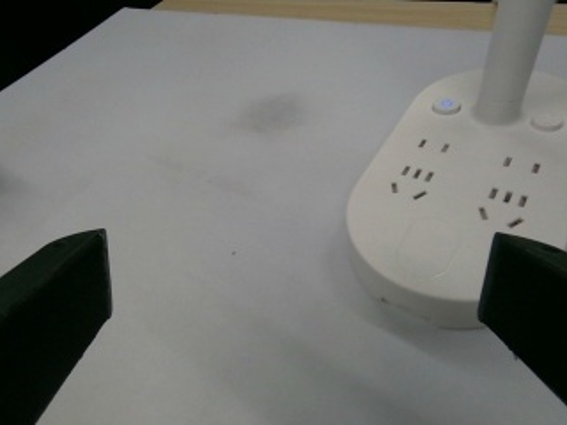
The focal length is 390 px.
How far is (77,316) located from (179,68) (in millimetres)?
399

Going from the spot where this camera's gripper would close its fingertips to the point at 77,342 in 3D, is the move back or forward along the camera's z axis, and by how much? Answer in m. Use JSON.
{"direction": "back", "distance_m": 0.039}

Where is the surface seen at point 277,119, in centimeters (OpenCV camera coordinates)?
(-0.6, -7.7, 32.1)

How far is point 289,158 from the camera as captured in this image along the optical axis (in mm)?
286

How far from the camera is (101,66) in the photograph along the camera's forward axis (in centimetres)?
47.1

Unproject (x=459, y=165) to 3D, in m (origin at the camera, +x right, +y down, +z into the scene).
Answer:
(0.093, -0.025, 0.211)

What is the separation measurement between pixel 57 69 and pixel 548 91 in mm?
546

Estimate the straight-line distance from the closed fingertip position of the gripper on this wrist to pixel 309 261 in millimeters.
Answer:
116

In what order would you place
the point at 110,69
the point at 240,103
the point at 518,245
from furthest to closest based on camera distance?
1. the point at 110,69
2. the point at 240,103
3. the point at 518,245

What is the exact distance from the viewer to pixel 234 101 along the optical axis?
0.351m

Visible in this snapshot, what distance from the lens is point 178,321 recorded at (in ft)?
0.714

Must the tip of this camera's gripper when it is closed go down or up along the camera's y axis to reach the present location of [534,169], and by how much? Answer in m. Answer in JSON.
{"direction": "up", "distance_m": 0.028}

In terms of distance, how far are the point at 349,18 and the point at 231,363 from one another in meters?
0.367

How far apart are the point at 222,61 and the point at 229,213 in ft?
0.720

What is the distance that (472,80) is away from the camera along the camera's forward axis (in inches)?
10.05

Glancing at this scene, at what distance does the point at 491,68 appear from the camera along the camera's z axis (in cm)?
20.6

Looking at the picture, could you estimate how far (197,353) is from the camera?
0.203 meters

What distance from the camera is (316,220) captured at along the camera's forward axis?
0.244 meters

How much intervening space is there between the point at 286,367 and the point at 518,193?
0.140 metres

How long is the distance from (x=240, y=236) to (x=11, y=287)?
0.616ft

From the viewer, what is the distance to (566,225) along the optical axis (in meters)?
0.178

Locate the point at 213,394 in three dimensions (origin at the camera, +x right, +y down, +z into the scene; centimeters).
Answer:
(-3.5, 9.0, 18.8)

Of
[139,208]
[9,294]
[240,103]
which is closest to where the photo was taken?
[9,294]

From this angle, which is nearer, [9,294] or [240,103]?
[9,294]

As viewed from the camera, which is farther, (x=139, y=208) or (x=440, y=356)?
(x=139, y=208)

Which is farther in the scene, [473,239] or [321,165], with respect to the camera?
[321,165]

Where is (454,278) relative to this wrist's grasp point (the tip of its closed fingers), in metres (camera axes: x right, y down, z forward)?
(0.073, 0.022, 0.059)
